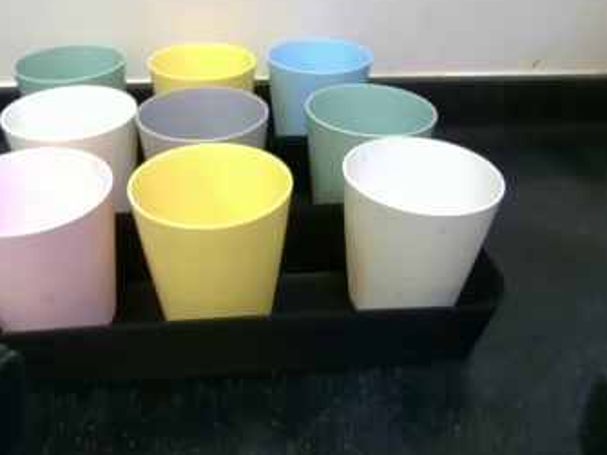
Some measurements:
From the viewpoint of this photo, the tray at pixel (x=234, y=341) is twenty-seven centimetres away.
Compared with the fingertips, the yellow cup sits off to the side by three centimetres left.
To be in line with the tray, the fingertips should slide three centimetres left.
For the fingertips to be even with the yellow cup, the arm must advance thirteen centimetres.
